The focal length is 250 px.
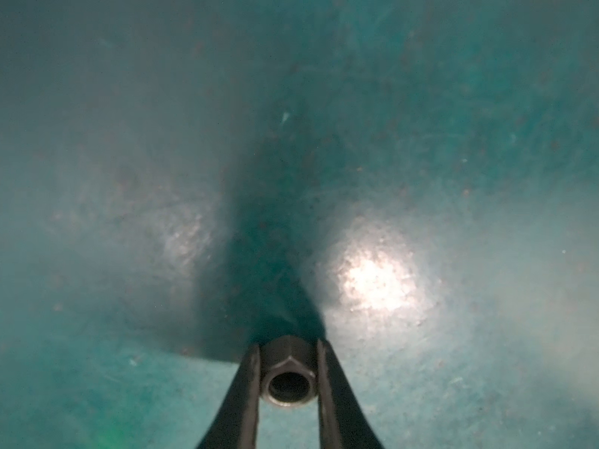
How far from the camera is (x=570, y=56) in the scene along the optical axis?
69 millimetres

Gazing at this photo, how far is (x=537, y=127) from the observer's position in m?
0.07

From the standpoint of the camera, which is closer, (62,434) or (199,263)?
(199,263)

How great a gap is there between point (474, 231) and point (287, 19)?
8.1 cm

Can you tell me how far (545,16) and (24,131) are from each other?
0.14 m

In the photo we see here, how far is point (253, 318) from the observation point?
91 millimetres

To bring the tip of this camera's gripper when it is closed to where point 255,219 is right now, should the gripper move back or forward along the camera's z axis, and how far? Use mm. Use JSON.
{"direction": "back", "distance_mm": 17}

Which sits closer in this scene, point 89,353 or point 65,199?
point 65,199

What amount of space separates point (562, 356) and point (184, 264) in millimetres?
152

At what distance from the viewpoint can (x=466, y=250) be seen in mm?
88

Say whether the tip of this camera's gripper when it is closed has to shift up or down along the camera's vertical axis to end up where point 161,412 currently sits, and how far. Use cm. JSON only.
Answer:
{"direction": "down", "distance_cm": 2.5}

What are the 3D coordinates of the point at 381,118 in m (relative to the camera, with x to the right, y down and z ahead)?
(0.022, -0.028, 0.070)

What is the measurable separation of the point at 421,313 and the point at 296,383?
51 millimetres

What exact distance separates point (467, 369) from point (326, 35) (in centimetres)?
12.5

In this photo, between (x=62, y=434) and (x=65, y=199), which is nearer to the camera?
(x=65, y=199)

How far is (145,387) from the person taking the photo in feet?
0.33

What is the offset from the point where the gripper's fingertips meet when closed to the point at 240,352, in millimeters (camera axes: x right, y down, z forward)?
(-17, -3, 1)

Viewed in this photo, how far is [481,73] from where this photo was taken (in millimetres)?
69

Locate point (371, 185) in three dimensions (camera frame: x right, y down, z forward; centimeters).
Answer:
(2.1, -1.1, 7.7)

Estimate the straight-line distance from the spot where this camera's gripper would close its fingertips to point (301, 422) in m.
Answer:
0.04

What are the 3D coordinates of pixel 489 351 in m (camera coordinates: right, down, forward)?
(0.075, 0.047, 0.105)

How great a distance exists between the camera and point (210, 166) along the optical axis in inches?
2.80

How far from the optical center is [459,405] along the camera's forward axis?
0.378 ft

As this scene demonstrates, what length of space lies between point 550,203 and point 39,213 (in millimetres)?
158

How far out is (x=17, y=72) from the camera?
0.06 meters
